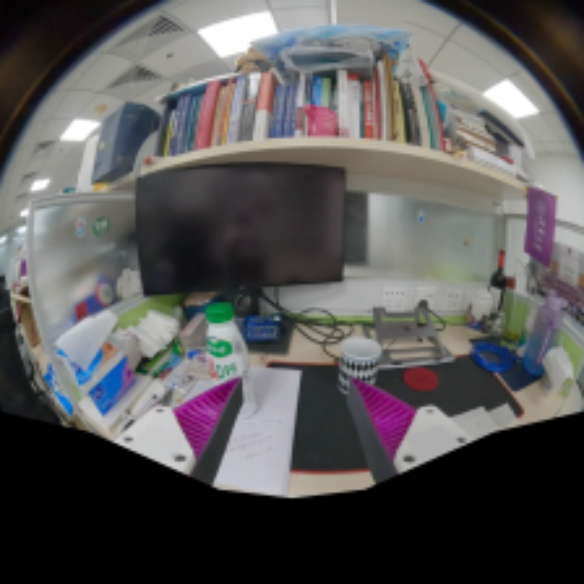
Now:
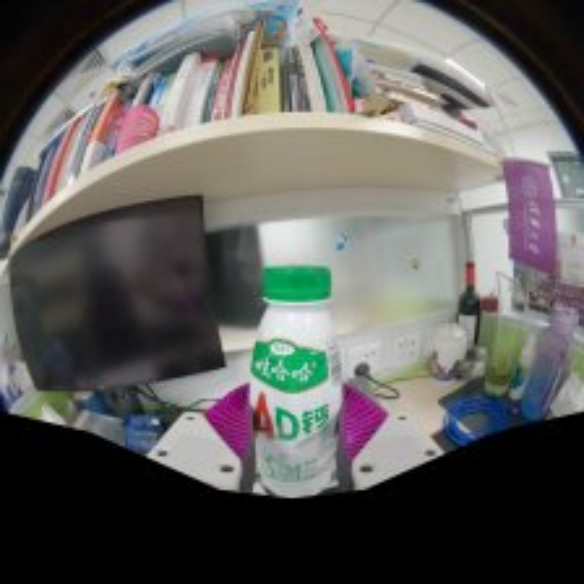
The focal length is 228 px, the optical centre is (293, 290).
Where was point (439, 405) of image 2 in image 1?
[469, 342]
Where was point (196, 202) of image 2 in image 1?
[340, 173]
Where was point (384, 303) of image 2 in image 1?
[443, 264]
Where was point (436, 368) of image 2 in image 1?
[470, 318]
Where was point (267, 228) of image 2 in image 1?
[374, 197]
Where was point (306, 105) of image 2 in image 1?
[418, 135]
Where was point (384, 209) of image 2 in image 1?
[451, 201]
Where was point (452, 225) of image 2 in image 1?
[495, 222]
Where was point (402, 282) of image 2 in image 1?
[456, 252]
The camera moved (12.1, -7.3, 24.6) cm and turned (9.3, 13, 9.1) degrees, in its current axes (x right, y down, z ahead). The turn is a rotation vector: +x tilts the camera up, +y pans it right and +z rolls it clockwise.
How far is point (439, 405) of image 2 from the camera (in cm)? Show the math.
Same point in image 1: (469, 342)
Lens distortion: too large to triangulate
Depth ~ 36.7 cm
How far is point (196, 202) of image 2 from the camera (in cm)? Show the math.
Same point in image 1: (340, 173)
Lens distortion: too large to triangulate
Depth ~ 34.8 cm
